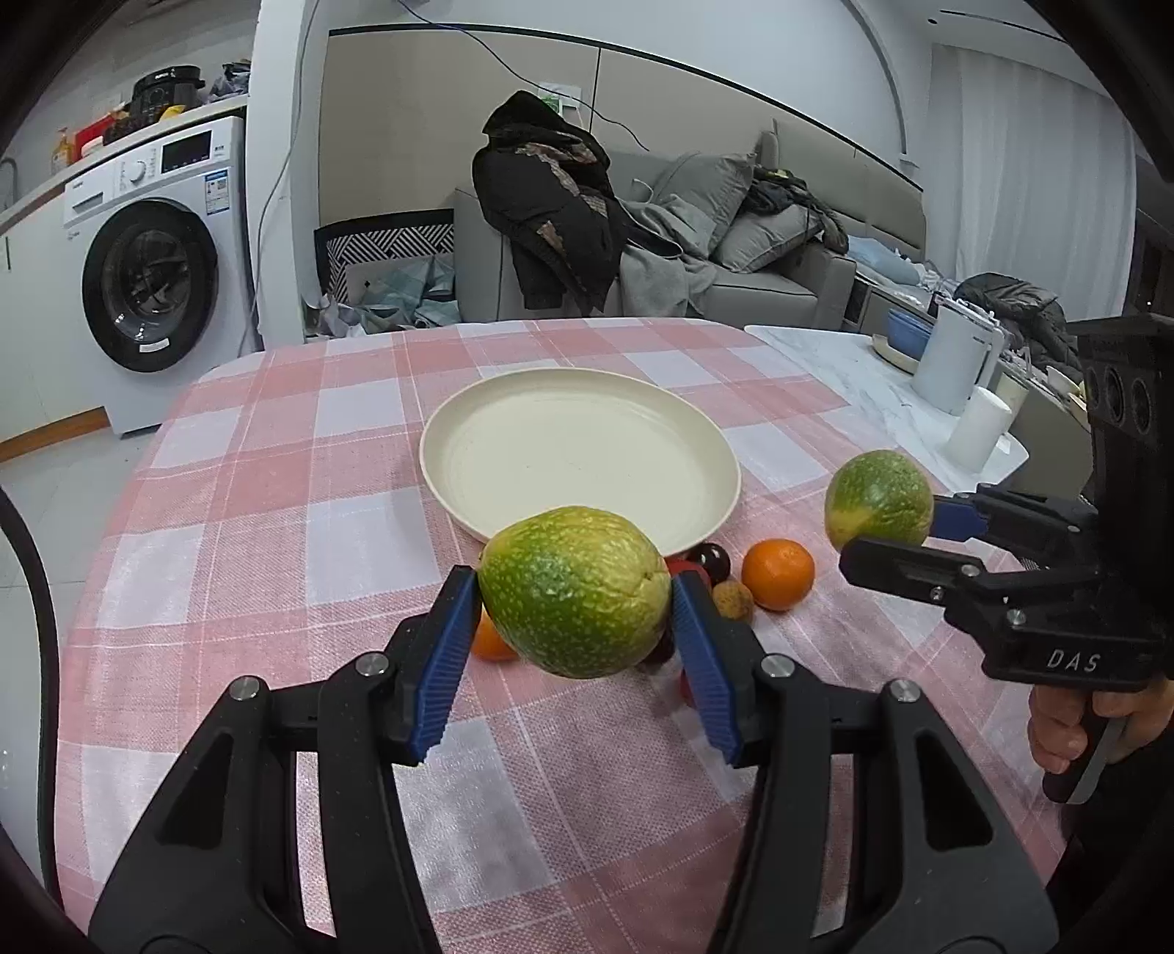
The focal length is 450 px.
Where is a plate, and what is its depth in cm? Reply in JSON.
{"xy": [519, 445], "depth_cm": 29.8}
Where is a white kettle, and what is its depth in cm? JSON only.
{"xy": [939, 382], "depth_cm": 70.2}
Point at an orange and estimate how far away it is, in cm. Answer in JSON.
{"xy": [776, 568], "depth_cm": 20.3}
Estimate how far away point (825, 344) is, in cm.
87.9
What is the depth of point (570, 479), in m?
0.278
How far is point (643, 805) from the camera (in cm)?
13.3
